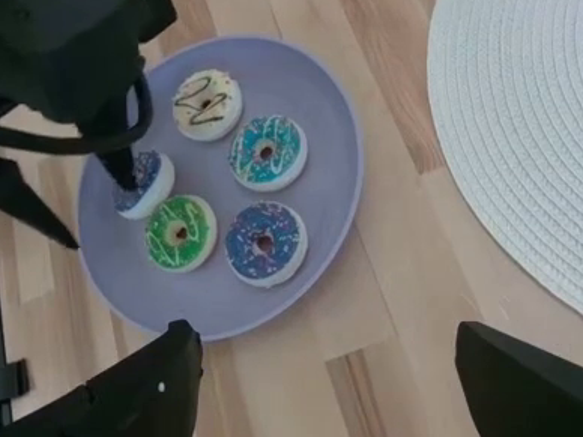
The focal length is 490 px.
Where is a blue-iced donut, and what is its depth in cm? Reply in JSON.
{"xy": [268, 239], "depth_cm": 28.1}
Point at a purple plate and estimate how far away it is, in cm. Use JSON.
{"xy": [290, 87], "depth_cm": 30.9}
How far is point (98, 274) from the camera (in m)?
0.310
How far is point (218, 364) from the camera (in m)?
0.292
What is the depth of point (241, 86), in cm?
32.4
